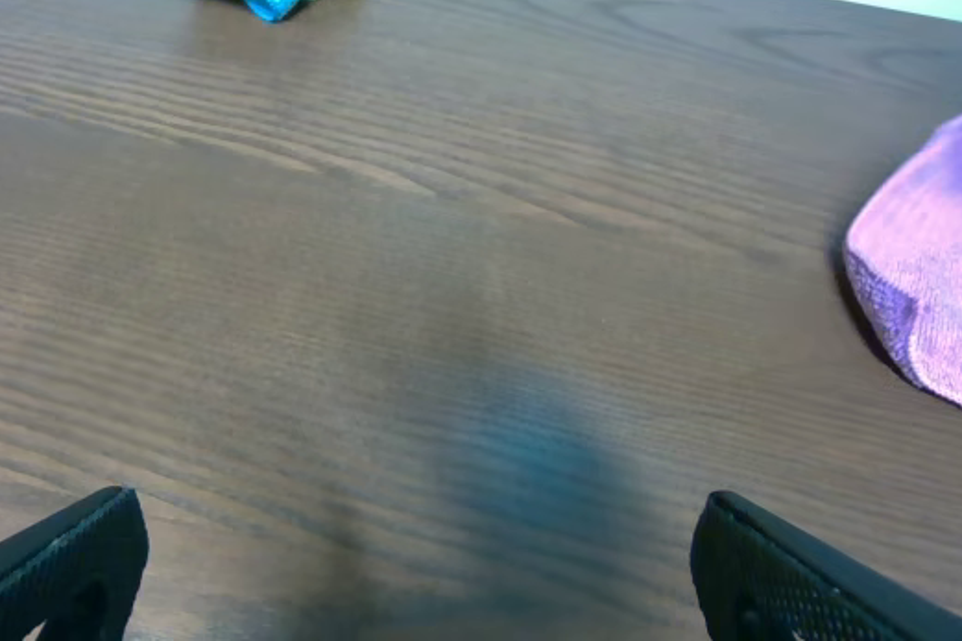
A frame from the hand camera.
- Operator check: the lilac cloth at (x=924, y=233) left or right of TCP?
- right
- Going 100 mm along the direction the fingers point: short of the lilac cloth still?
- yes
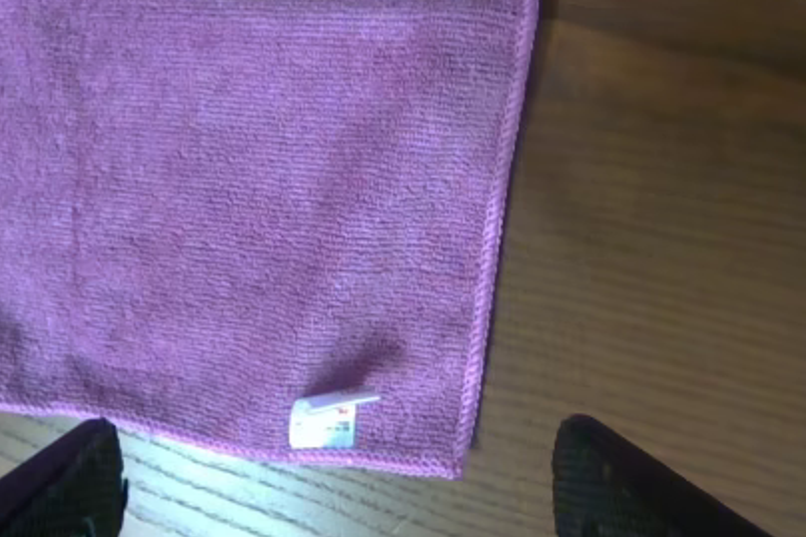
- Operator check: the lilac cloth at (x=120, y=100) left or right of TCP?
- left
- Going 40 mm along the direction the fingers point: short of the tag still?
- yes
